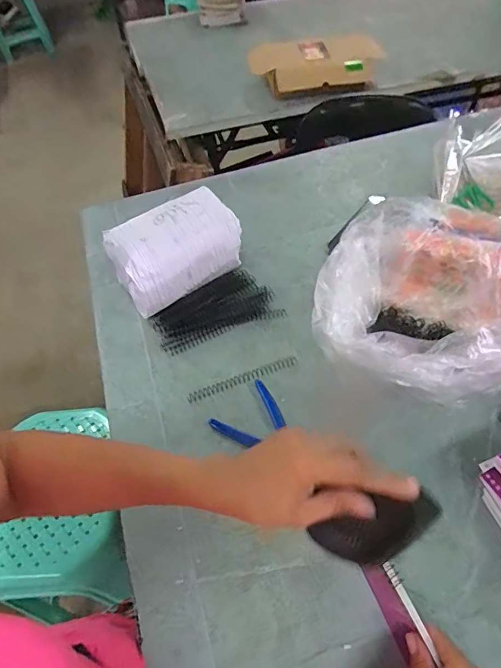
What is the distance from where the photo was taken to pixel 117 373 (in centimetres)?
59.6

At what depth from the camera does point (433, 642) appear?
1.008ft

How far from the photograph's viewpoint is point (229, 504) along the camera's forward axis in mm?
308

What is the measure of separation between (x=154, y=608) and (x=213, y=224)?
48.9 centimetres

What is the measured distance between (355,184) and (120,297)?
0.490 metres

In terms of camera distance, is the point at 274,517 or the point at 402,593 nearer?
the point at 274,517

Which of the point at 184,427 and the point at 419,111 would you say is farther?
the point at 419,111

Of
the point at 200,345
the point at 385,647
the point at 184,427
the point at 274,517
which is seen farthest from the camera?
the point at 200,345

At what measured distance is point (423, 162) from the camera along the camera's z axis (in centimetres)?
81.6

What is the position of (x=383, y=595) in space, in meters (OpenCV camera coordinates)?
(0.118, 0.232, 0.362)

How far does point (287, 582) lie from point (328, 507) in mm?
171

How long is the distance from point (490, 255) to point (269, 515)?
0.402 m

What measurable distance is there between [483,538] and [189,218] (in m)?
0.545

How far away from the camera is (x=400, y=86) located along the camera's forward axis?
4.606 feet

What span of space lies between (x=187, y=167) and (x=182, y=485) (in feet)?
3.810

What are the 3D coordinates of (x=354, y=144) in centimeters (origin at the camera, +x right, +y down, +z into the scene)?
(21.3, -38.2, 91.6)

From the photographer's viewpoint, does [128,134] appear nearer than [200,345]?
No

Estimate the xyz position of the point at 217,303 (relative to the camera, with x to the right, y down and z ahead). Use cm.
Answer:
(-4.9, -4.5, 66.3)

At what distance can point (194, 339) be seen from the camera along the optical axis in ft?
2.054

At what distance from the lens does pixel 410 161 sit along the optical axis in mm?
830

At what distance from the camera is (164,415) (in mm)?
552

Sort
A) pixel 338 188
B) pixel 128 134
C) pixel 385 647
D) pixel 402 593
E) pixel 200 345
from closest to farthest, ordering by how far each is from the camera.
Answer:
pixel 402 593, pixel 385 647, pixel 200 345, pixel 338 188, pixel 128 134

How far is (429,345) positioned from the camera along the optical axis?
523 millimetres
